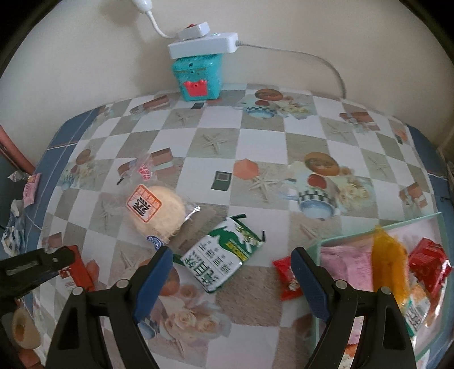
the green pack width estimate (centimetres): 4.0
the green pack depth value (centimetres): 14.4
